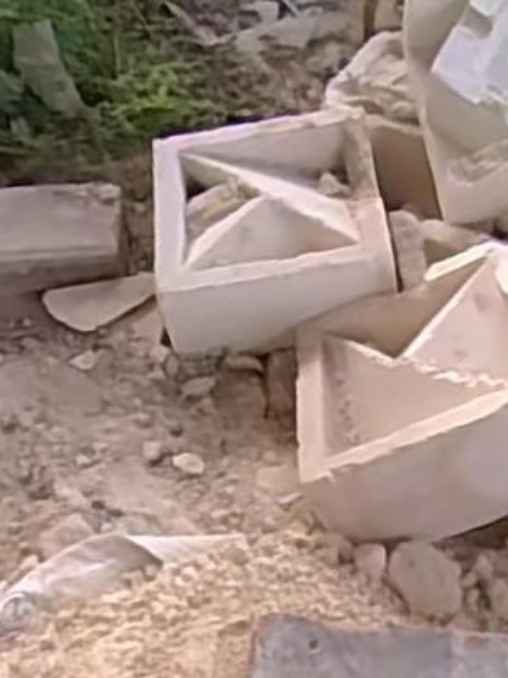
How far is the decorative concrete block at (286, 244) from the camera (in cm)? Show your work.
Edges: (153, 232), (390, 232)
Actual size ≈ 21.4 cm
Size in the image = 390 - 153 = 237 px
Focal length ≈ 1080 px
Distance from the camera = focal length · actual size / size in the image = 1080 · 21.4 / 237 = 97.5 cm
